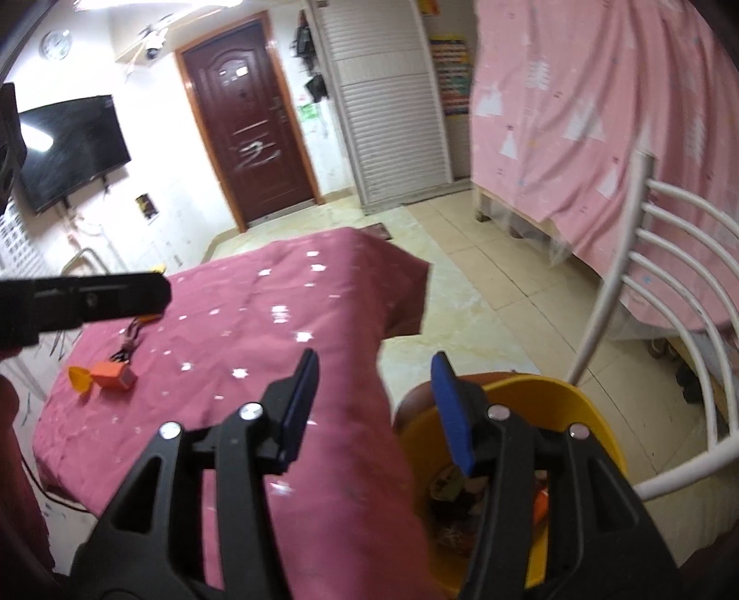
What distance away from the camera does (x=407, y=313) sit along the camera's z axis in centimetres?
47.2

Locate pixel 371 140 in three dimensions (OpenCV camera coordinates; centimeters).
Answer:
(-1.8, -107.6, 182.6)

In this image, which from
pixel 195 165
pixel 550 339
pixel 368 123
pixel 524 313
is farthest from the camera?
pixel 195 165

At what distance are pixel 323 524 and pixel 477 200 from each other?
1.837 m

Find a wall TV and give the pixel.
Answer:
[69,148]

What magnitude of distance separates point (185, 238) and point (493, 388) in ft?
7.999

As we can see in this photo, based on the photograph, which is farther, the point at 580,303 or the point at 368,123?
the point at 368,123

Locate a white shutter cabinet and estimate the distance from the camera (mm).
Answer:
(388, 106), 1697 mm

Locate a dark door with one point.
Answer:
(250, 134)

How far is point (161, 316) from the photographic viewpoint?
0.986 ft

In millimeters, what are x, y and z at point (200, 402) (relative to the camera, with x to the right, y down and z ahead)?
(-140, 89, 186)

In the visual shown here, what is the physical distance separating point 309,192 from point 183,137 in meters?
1.385

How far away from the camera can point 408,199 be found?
2151mm

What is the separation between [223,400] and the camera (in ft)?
0.605

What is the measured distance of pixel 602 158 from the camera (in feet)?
2.364

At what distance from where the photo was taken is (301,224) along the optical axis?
91.73 inches

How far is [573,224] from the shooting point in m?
0.937

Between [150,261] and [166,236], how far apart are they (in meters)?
0.344

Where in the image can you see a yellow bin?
(587, 416)

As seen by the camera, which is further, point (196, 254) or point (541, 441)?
point (196, 254)

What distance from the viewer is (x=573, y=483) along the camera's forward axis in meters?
0.046
